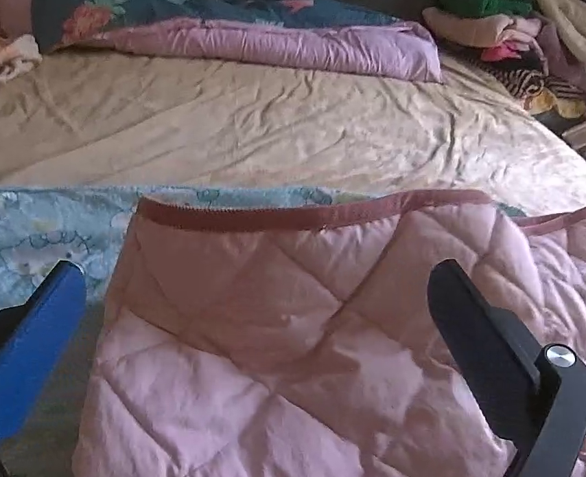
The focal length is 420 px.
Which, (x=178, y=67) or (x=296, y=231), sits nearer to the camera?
(x=296, y=231)

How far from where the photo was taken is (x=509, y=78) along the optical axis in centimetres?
143.8

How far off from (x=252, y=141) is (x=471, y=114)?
62.5 centimetres

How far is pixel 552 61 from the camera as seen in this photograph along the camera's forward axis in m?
1.444

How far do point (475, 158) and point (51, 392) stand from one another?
31.07 inches

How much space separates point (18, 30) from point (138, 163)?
2.747 ft

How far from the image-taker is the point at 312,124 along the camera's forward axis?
778mm

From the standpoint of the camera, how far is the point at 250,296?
0.239 metres

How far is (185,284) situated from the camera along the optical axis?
241mm

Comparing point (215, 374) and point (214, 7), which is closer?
point (215, 374)

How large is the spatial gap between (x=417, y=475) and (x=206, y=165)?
50.6cm

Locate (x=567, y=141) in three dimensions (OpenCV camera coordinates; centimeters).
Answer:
(119.5, -34.4, 151.7)

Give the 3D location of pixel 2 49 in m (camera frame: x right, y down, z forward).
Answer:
(-0.677, -0.407, 0.738)

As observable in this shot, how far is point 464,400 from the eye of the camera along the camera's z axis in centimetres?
21.9

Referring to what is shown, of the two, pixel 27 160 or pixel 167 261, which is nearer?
pixel 167 261

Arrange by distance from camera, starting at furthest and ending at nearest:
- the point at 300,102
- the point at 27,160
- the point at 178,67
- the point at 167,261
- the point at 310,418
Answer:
the point at 178,67, the point at 300,102, the point at 27,160, the point at 167,261, the point at 310,418

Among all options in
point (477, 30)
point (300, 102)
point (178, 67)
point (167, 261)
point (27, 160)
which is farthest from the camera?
point (477, 30)

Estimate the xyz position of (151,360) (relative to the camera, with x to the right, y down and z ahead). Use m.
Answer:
(-0.077, 0.072, 0.223)

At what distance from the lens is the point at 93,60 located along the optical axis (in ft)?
3.018

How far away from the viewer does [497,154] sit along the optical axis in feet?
2.647

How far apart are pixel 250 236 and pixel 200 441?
116mm

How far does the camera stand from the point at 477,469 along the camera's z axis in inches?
7.46

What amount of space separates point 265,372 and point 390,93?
0.926 metres
